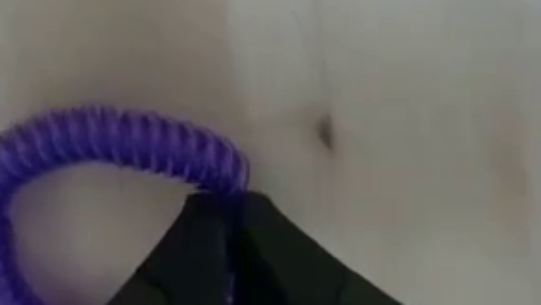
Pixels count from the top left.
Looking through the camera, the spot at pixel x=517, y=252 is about 12.0cm away.
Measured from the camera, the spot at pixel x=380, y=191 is 11.3cm away.
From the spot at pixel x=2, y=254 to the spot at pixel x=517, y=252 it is 9.1cm.
